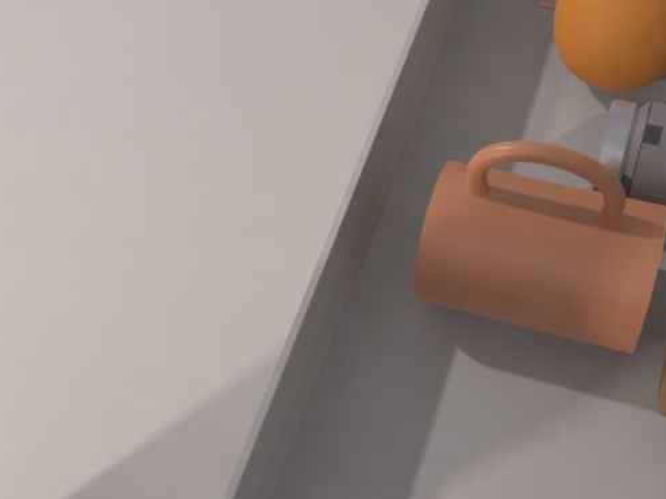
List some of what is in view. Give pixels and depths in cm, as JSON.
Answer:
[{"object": "mug", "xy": [542, 246], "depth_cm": 47.5}]

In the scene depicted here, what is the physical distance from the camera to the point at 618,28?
0.544 m

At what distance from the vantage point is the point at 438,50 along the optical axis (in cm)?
62.3

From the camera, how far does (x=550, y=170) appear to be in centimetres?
58.3

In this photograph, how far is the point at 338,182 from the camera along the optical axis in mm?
598

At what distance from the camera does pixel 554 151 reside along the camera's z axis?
1.494 ft

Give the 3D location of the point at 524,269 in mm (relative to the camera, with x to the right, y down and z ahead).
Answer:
(93, 10, 478)

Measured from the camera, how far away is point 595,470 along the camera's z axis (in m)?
0.490

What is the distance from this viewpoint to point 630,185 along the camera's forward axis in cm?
52.1

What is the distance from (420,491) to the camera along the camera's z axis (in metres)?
0.494

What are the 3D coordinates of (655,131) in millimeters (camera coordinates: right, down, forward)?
(167, -61, 515)
